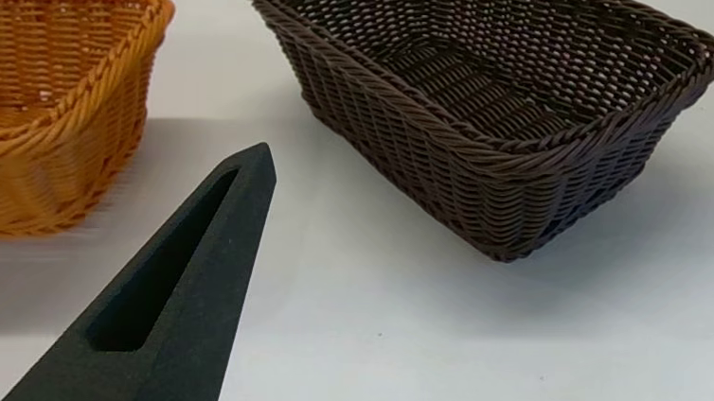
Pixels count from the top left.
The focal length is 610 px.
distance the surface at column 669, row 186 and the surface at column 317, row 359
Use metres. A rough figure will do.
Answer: 0.24
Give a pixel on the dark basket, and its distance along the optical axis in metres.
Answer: column 487, row 69, 0.49 metres
